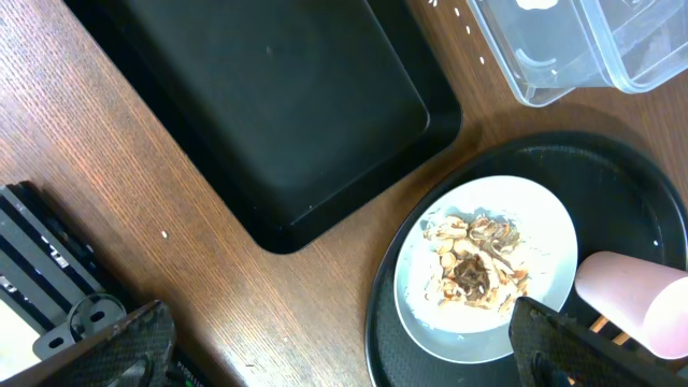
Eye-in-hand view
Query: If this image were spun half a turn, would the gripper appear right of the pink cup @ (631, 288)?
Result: yes
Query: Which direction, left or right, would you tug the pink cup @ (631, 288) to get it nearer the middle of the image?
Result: left
